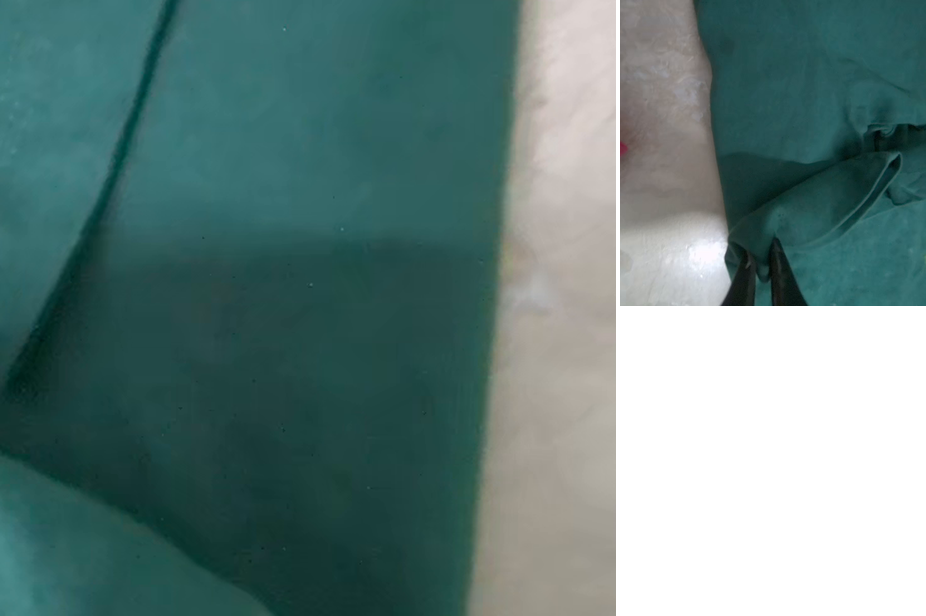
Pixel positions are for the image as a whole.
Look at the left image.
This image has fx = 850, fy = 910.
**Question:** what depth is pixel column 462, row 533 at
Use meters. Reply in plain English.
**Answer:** From where the picture was taken, pixel column 462, row 533 is about 0.130 m away.

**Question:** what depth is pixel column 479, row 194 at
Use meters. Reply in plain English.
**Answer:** From where the picture was taken, pixel column 479, row 194 is about 0.130 m away.

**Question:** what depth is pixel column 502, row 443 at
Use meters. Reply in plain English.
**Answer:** From where the picture was taken, pixel column 502, row 443 is about 0.132 m away.

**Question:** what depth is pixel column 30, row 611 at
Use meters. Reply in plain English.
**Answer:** From where the picture was taken, pixel column 30, row 611 is about 0.089 m away.

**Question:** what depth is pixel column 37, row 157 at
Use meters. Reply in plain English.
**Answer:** From where the picture was taken, pixel column 37, row 157 is about 0.131 m away.

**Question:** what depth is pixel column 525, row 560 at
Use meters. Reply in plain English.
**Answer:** From where the picture was taken, pixel column 525, row 560 is about 0.131 m away.

